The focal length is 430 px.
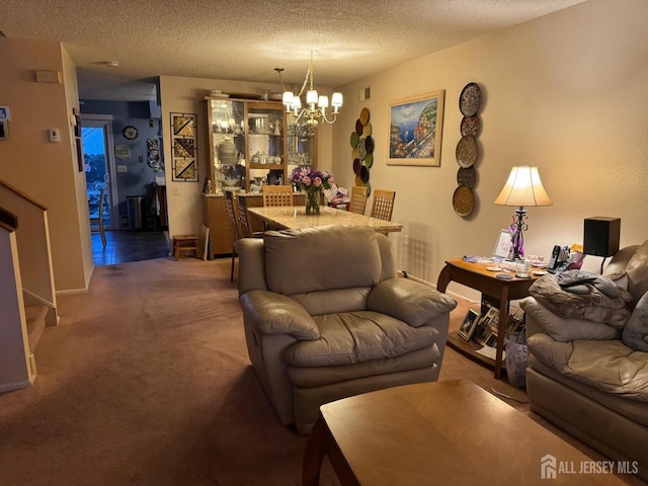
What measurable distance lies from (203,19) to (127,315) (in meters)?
2.59

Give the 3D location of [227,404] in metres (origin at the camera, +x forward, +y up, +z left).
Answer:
(2.48, -0.93, 0.55)

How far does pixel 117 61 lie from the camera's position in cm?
492

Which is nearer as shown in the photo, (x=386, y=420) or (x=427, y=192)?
(x=386, y=420)

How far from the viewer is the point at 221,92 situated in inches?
237

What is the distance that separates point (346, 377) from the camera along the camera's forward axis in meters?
2.16

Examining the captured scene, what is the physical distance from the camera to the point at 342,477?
139 centimetres

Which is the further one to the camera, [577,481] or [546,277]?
[546,277]

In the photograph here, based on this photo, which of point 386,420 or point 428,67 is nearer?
point 386,420

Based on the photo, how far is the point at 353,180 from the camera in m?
6.29

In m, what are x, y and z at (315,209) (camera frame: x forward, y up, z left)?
(4.62, 0.36, 0.09)

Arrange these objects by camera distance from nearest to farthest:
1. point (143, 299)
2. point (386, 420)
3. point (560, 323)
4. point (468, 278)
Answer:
1. point (386, 420)
2. point (560, 323)
3. point (468, 278)
4. point (143, 299)

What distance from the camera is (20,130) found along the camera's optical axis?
4102 millimetres

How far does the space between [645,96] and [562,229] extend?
99 cm

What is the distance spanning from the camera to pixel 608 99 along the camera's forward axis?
2.83 m

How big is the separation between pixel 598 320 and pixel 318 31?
3.06 m

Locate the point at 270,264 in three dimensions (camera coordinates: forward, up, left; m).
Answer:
(2.60, -0.13, 0.32)

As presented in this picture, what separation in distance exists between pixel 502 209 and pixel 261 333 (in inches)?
100

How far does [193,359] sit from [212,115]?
3.98 m

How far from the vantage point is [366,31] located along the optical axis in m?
3.73

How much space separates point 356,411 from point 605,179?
2406 mm

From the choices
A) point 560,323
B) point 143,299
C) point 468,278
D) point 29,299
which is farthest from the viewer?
point 143,299

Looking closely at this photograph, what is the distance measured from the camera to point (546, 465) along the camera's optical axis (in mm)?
1340
